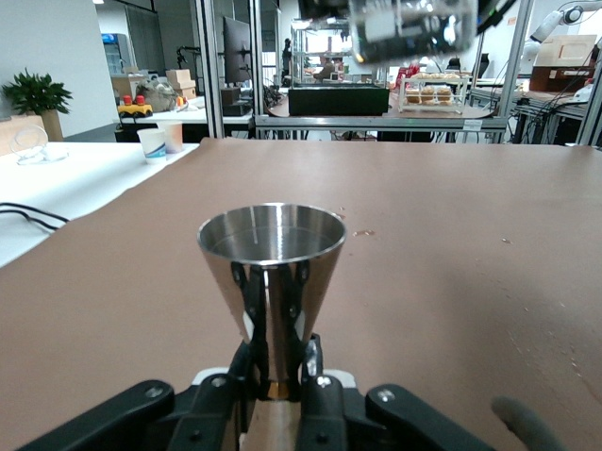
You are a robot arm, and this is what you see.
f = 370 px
Query: Which is closer to the camera if you compare point (190, 186) and point (444, 263)?
Result: point (444, 263)
Query: How far into the scene is point (326, 91), counting from the camera (mm)? Roughly is fine.
Result: 1720mm
Query: Is point (367, 398) located more distant from the camera compared to point (292, 226)?
Result: no
Query: Between point (367, 398) and point (292, 226), what's the distance (mm)? Roughly is fine.
Result: 61mm
Query: Which one's nearer, point (335, 289) or point (129, 341)?
Result: point (129, 341)
Query: Kindly provide the distance between point (444, 263) and point (190, 186). Answer in mm. Roughly is fine.
Result: 537mm
